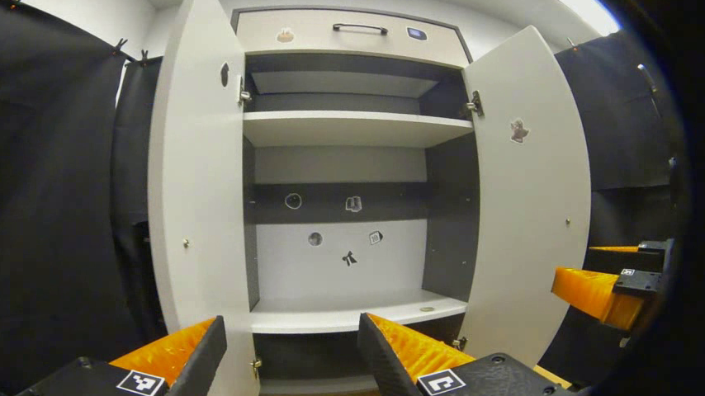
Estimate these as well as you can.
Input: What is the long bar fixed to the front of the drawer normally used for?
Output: It is a handle for pulling the drawer open.
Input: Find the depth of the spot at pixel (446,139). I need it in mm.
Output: 556 mm
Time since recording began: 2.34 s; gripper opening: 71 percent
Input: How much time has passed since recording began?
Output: 2.34 s
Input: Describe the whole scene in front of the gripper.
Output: A pale cabinet stands with both doors wide open, showing mostly empty shelves and a closed drawer at the top. Small stickers or cutouts are scattered on its back panel, doors and drawer front. Black fabric hangs on both sides, and orange and black gripper parts show at the bottom and right.
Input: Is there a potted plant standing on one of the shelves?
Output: No, there isn't.
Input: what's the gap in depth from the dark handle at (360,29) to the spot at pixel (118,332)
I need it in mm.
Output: 171 mm
